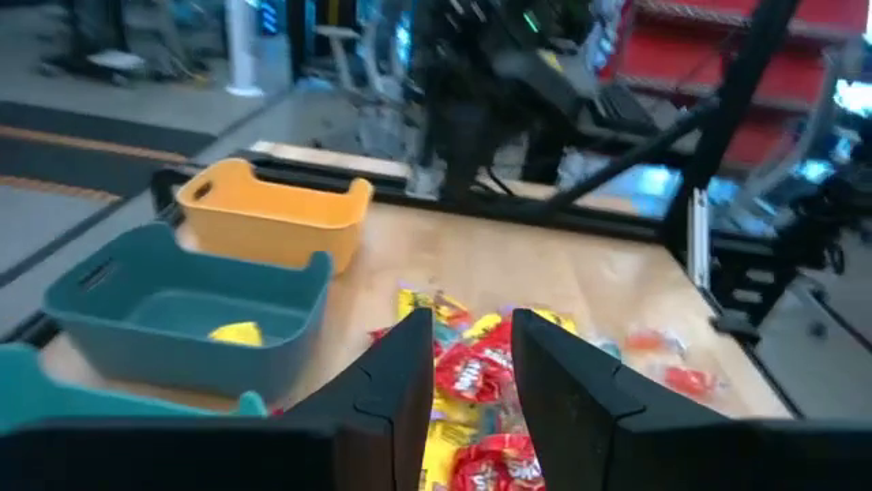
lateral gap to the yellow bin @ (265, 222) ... left: 19.8 cm
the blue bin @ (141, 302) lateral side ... left
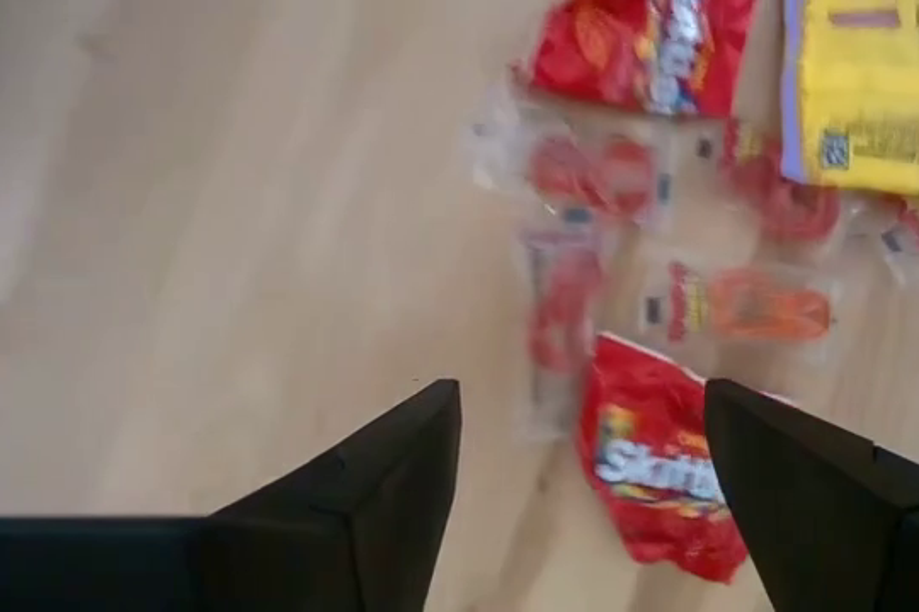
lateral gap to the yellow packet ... right: 11.1 cm
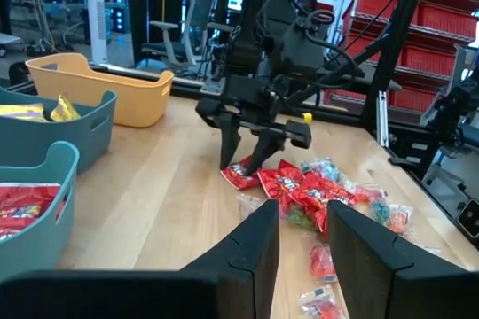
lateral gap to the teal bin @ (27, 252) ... left: 17.3 cm
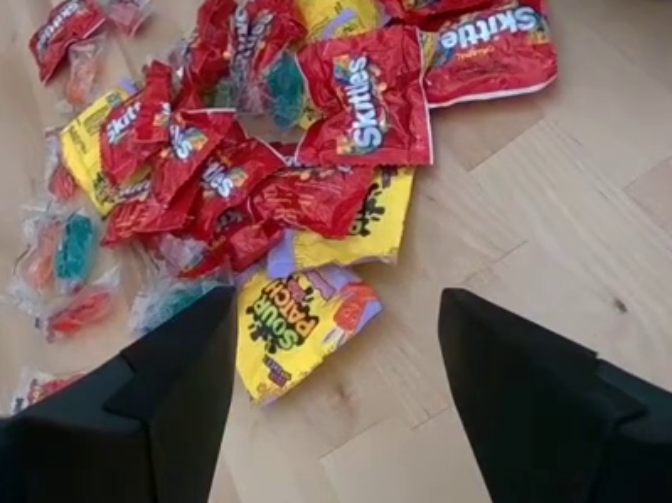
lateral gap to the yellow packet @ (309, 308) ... left: 0.2 cm
